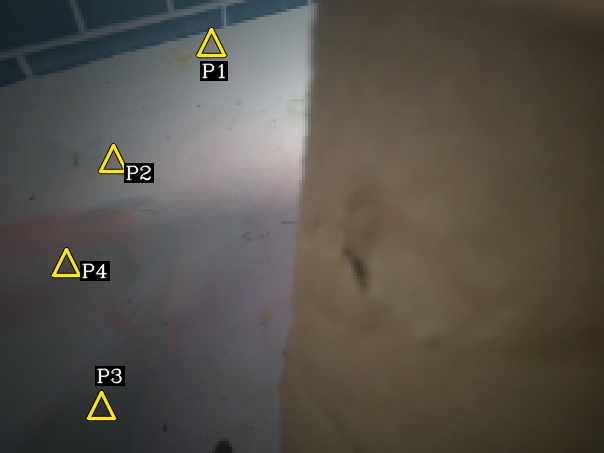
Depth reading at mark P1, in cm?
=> About 35.0 centimetres.
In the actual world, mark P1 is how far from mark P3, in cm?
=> Approximately 33.8 centimetres.
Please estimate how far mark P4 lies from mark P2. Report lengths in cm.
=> Just about 8.9 centimetres.
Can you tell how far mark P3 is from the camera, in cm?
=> It's 13.6 centimetres away.
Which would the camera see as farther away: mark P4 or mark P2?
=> Mark P2 is deeper.
